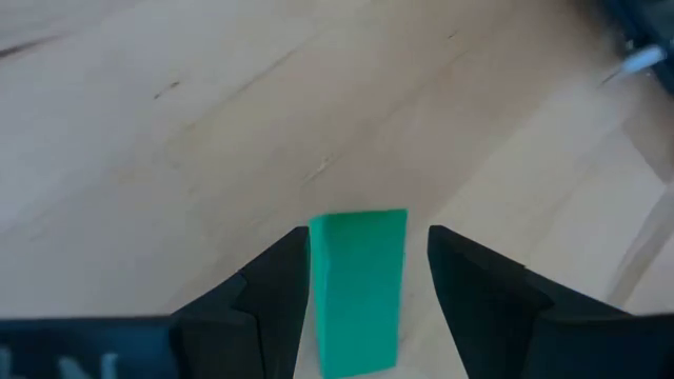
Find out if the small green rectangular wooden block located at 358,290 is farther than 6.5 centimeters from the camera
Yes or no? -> Yes.
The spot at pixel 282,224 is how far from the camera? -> I'd estimate 13.0 centimeters.
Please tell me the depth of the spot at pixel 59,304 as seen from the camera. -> The camera is 10.4 centimeters from the spot at pixel 59,304.
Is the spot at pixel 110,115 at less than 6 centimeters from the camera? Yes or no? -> No.
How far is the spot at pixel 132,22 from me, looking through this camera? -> The depth is 12.7 centimeters.
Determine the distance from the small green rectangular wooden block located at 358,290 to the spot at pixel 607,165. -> approx 16.9 centimeters
